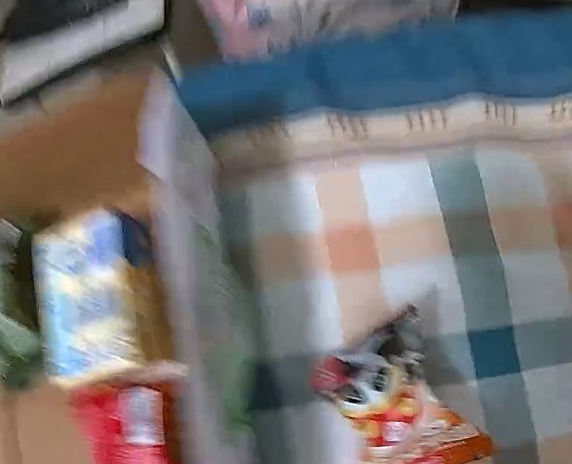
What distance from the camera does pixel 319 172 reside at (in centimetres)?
28.5

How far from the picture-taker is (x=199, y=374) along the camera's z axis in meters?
0.18

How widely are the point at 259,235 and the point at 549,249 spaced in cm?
17.6

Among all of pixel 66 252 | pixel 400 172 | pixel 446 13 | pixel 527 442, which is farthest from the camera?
pixel 446 13

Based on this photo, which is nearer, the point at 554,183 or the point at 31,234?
the point at 554,183

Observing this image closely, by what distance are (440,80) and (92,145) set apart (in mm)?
222

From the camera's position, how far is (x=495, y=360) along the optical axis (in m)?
0.23

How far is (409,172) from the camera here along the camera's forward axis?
27.3 centimetres

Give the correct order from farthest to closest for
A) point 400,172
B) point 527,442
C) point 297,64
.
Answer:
point 297,64 → point 400,172 → point 527,442

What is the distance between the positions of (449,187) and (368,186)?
49 mm

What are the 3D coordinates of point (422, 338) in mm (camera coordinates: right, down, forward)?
(75, 59, 241)

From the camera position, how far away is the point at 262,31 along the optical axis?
889mm

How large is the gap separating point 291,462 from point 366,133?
8.07 inches

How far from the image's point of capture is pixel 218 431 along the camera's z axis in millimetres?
186

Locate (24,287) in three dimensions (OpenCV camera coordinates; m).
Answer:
(-0.187, 0.025, 0.286)

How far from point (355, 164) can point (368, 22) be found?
73.3cm

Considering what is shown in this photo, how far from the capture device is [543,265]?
24.0cm

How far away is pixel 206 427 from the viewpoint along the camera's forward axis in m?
0.17

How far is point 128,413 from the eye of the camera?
0.23 m

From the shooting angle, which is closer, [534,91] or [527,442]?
[527,442]

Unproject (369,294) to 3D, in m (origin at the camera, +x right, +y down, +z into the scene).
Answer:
(0.048, 0.036, 0.256)

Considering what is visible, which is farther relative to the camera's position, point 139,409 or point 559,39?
point 559,39

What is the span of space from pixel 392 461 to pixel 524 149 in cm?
20.9
